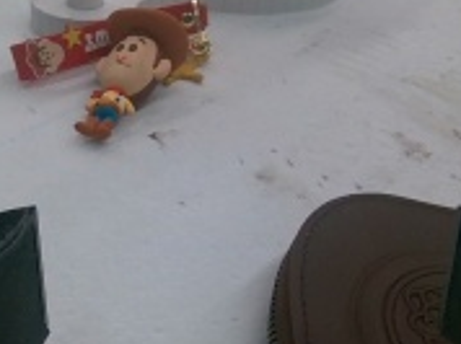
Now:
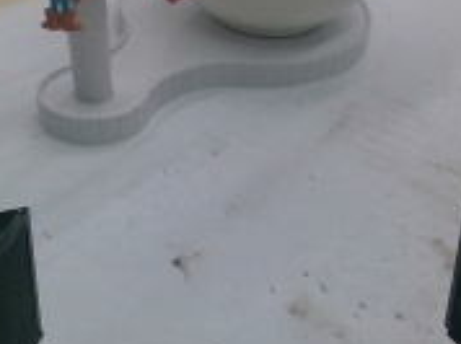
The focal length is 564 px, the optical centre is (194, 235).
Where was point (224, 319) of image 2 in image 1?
[195, 179]
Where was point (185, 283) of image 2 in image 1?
[159, 151]
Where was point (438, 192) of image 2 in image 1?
[402, 99]
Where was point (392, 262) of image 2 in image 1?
[355, 147]
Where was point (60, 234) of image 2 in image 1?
[45, 109]
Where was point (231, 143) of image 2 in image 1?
[210, 52]
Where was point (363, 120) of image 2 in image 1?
[337, 42]
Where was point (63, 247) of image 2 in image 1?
[47, 119]
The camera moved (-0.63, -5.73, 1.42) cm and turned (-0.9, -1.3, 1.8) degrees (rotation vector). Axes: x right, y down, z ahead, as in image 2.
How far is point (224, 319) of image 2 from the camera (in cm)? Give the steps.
Same point in image 1: (195, 179)
Lens distortion: small
Corrected for the turn = (195, 179) rotated by (0.9, 1.3, -1.8) degrees = (206, 170)
Disparity in y = 170 - 319 = -149 px
Pixels from centre = 170 - 235 = -65 px
Depth = (focal length · move down - pixels from centre · move ahead) / disparity = (564 · (-5.73) - (-65) · 1.42) / (-149) = (-3231.72 - (-92.3)) / (-149) = -3139.42 / (-149) = 21.1 cm
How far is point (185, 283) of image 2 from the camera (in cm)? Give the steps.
Same point in image 1: (159, 151)
Lens distortion: small
Corrected for the turn = (159, 151) rotated by (0.9, 1.3, -1.8) degrees = (169, 143)
Disparity in y = 143 - 283 = -140 px
Pixels from centre = 143 - 235 = -92 px
Depth = (focal length · move down - pixels from centre · move ahead) / disparity = (564 · (-5.73) - (-92) · 1.42) / (-140) = (-3231.72 - (-130.64)) / (-140) = -3101.08 / (-140) = 22.2 cm
